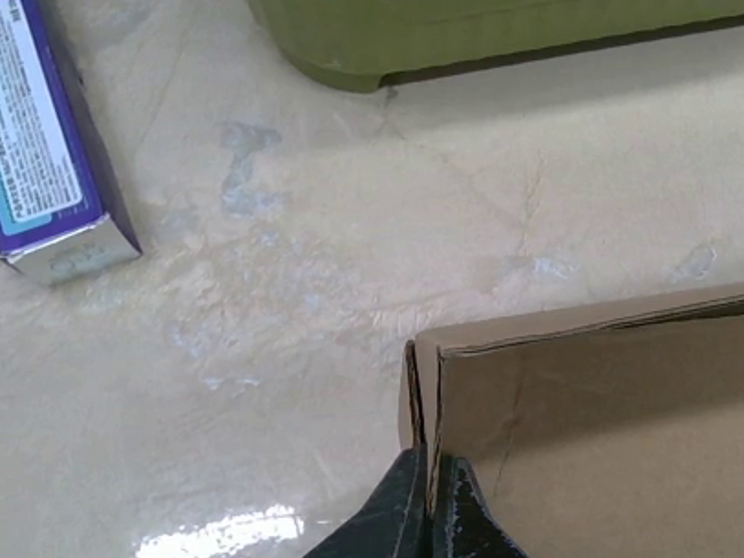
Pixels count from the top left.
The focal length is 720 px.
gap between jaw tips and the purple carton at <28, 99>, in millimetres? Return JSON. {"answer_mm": 300}
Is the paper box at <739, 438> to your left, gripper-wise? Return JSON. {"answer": false}
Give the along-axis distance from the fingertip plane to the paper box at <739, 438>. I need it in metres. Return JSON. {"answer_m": 0.014}
